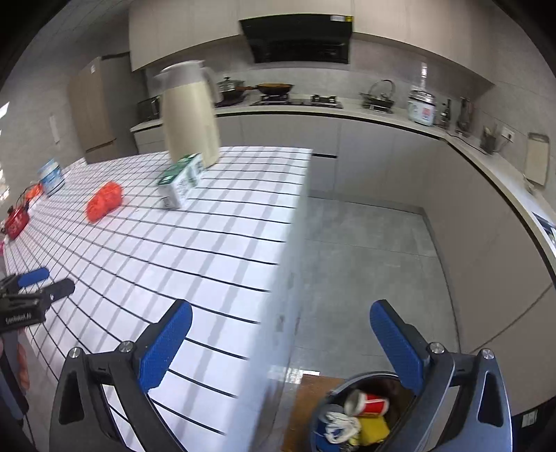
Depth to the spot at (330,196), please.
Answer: 1.816m.
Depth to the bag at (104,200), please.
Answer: 0.336m.
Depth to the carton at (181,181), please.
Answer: 0.335m.
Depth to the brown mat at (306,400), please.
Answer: 0.460m.
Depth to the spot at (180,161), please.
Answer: 0.374m.
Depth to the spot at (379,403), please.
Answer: 0.315m.
